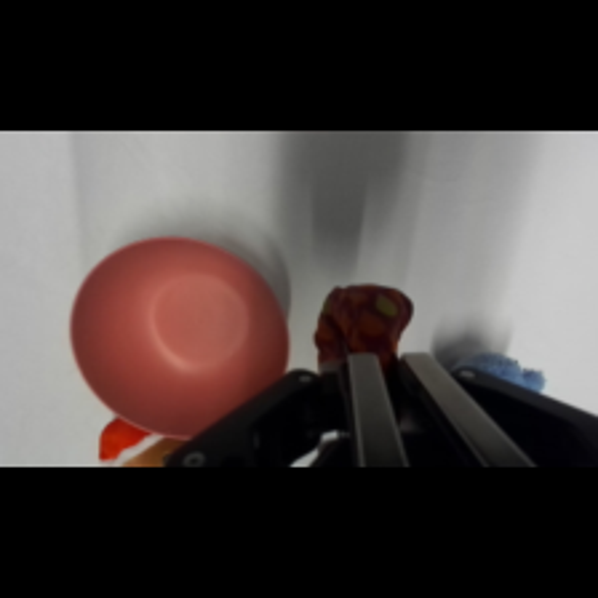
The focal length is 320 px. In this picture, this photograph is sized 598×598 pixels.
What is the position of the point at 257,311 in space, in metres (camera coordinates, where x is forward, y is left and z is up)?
(0.298, 0.039, -0.007)

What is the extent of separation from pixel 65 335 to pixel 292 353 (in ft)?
0.718

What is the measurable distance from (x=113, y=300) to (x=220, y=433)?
23.5 cm

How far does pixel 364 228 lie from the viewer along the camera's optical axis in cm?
29.2

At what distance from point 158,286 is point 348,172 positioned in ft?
0.649

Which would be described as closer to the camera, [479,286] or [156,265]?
[156,265]

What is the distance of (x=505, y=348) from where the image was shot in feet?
1.063

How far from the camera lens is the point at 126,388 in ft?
0.922

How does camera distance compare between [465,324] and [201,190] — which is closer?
[201,190]

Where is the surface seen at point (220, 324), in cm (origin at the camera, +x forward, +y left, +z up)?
(30.8, 7.6, -2.0)

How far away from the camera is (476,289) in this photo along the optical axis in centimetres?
30.8

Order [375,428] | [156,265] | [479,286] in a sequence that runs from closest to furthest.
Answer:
1. [375,428]
2. [156,265]
3. [479,286]

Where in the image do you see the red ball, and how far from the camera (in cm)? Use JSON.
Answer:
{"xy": [361, 324], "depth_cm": 13.3}

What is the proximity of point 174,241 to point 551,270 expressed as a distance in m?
0.337

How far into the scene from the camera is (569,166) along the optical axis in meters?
0.283

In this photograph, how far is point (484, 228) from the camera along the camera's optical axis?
0.294 m

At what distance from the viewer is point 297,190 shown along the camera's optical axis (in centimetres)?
28.2

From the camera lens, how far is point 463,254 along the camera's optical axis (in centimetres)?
30.0
